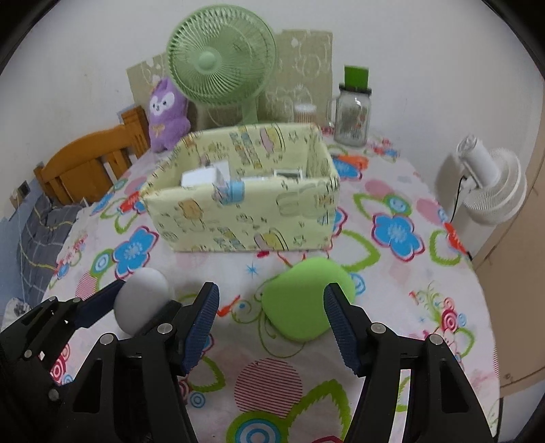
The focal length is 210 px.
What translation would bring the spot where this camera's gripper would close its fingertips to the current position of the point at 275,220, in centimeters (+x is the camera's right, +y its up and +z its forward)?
(0.3, 4.8, 6.8)

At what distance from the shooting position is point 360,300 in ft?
0.63

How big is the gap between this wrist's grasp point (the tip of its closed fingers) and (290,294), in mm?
76

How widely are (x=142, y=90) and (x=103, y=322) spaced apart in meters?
0.64

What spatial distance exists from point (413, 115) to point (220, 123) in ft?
1.91

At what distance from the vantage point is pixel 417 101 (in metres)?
0.41

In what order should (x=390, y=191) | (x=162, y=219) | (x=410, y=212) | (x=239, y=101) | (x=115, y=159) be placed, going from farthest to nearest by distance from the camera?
(x=115, y=159), (x=239, y=101), (x=390, y=191), (x=410, y=212), (x=162, y=219)

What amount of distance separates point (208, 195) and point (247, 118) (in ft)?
1.10

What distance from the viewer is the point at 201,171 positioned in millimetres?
223

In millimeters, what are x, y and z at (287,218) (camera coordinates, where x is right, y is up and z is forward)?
(16, 13, 195)

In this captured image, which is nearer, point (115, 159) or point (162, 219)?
point (162, 219)

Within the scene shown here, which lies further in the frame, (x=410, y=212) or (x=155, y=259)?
(x=410, y=212)

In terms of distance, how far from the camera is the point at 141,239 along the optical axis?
275mm

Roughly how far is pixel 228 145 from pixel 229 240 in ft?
0.51

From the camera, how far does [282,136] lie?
278 mm

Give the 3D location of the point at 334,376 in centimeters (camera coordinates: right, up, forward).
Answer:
(5.5, -12.4, 14.5)

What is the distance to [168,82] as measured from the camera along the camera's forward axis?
1.347 feet

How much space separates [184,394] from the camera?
13.7 centimetres

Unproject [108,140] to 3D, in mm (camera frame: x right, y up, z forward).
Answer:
(-570, 327, 518)

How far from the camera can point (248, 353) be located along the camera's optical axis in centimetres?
16.7

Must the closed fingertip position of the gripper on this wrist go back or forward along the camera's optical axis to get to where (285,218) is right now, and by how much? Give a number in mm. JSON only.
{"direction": "forward", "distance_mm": 66}

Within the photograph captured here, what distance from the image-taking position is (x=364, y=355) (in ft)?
0.20

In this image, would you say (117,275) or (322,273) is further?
(117,275)

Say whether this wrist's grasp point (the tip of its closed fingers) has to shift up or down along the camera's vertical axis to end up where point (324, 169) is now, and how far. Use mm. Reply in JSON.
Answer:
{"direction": "up", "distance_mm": 100}

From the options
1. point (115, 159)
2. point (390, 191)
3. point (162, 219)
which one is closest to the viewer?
point (162, 219)

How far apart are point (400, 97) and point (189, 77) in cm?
54.4

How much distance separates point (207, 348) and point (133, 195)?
35.1 cm
